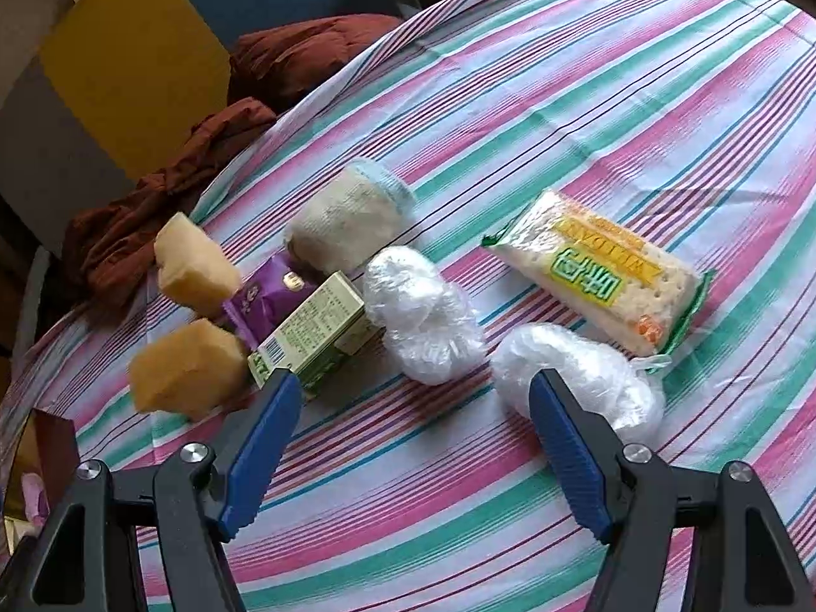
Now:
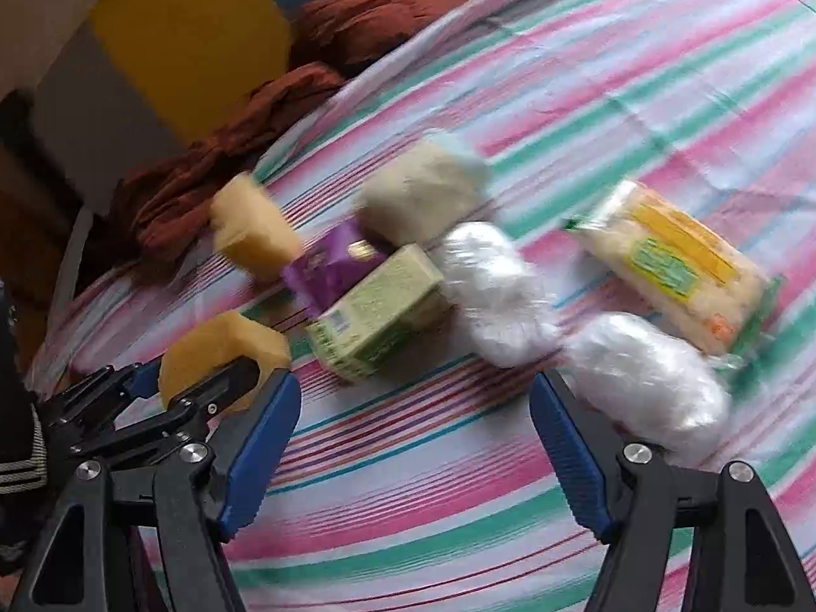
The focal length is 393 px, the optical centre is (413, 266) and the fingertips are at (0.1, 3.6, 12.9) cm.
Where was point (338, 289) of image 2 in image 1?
[273, 319]
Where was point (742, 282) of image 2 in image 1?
[670, 280]
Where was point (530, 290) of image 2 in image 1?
[452, 308]
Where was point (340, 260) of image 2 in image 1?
[274, 291]
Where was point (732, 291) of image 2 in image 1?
[658, 291]
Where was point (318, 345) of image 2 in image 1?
[259, 374]
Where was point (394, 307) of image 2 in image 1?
[325, 333]
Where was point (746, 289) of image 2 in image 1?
[673, 288]
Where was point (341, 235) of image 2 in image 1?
[276, 267]
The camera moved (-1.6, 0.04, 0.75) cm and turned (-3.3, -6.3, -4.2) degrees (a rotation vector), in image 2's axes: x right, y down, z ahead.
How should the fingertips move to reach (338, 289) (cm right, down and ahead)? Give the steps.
Same point in image 1: (273, 319)
Lens distortion: too large to triangulate
Depth ≈ 21.8 cm
Right of the camera = (x - centre x) * depth / focal length = (338 - 413) * 21.8 / 393 = -4.2 cm
Down from the camera = (y - centre y) * depth / focal length = (289 - 266) * 21.8 / 393 = 1.3 cm
Offset = (right, down, depth) - fingertips = (-4.2, 1.3, 21.8) - (0.1, 3.6, 12.9) = (-4.3, -2.3, 8.9) cm
Would the fingertips close on that exact spot? no
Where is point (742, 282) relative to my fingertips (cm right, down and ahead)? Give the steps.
Same point in image 1: (670, 280)
Lens distortion: too large to triangulate
Depth ≈ 12.8 cm
Right of the camera ≈ 14.6 cm
Down from the camera ≈ 0.7 cm
Offset = (right, down, depth) - fingertips = (14.6, 0.7, 12.8) - (0.1, 3.6, 12.9) = (14.5, -2.9, -0.1) cm
Would the fingertips close on that exact spot? no
